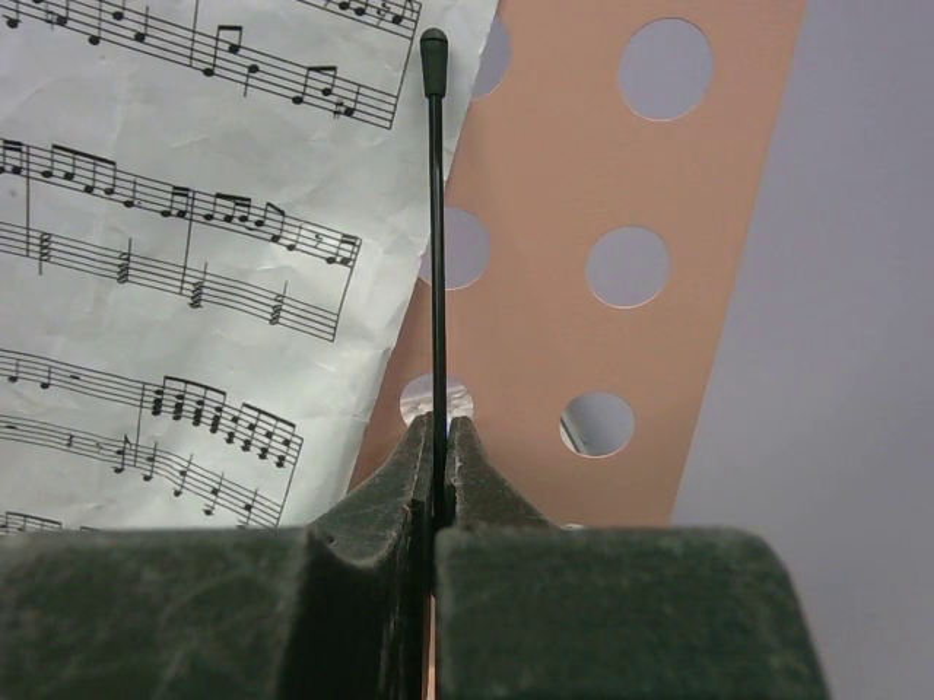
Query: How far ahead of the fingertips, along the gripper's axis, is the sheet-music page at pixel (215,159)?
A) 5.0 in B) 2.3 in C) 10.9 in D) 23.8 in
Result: B
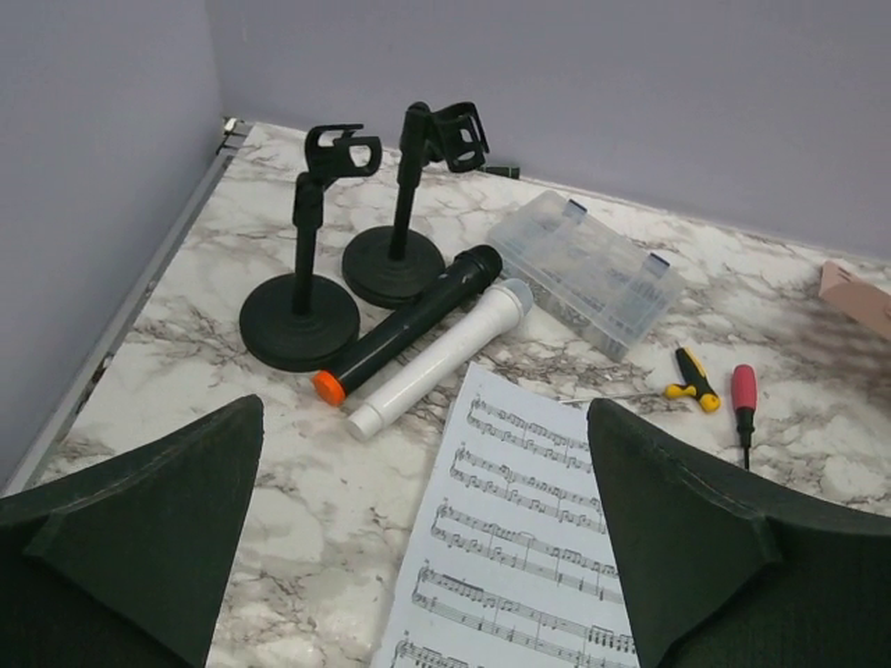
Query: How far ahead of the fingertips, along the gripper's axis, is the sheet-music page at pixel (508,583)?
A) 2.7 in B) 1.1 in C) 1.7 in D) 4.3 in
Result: C
